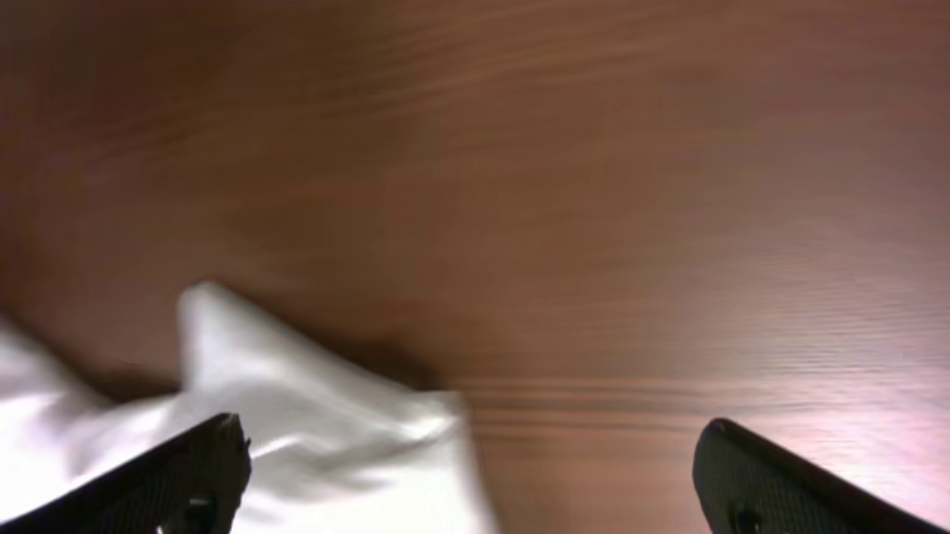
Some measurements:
Q: Which way should you move, and how far in each direction, so you point directly at the white fabric near (361, 454)?
A. left by 6cm / down by 15cm
B. right by 6cm / up by 15cm
C. right by 6cm / down by 15cm
D. left by 6cm / up by 15cm
A: A
Q: How far ahead of the fingertips is the white fabric near (361, 454), measured along the gripper's pointing direction?
A. 19cm
B. 7cm
C. 10cm
D. 14cm
A: D
